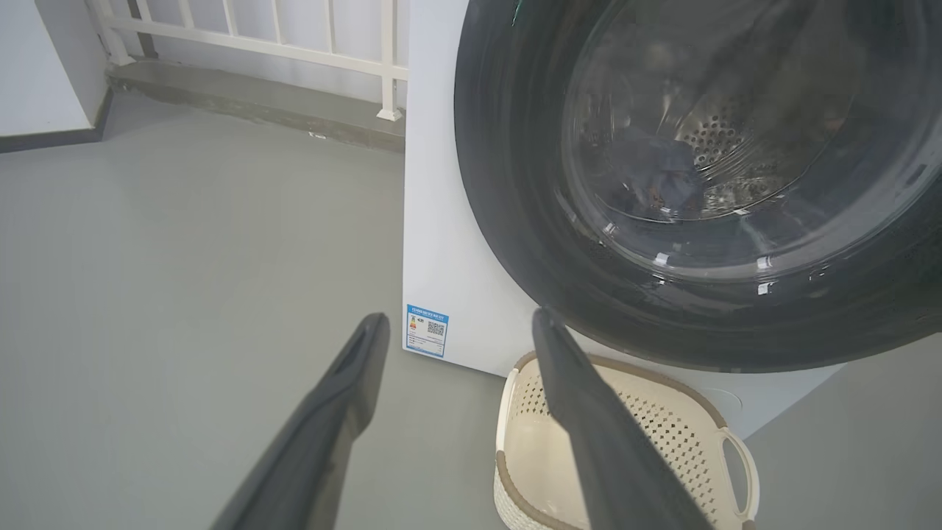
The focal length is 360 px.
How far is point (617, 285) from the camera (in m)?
0.384
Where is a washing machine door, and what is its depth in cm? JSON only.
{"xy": [508, 243], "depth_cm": 37.5}
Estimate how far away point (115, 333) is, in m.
0.566
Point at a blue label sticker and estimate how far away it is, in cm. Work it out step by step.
Location: (427, 331)
Endpoints: (407, 328), (446, 334)
Apparent span = √((446 - 407)² + (334 - 328)²) = 39 px
True span ≈ 6.2 cm
Depth = focal length · true span / apparent span = 360 · 6.2 / 39 = 57.2 cm
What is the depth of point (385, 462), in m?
0.474
